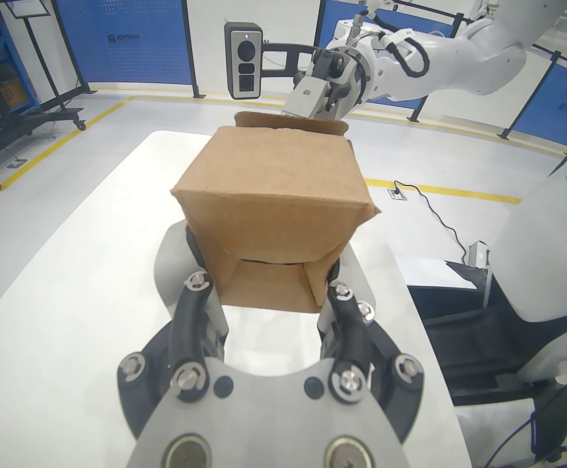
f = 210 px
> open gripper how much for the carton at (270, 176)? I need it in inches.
2.8 inches
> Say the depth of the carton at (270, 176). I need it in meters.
0.085 meters
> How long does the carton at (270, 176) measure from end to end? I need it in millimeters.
103 millimeters
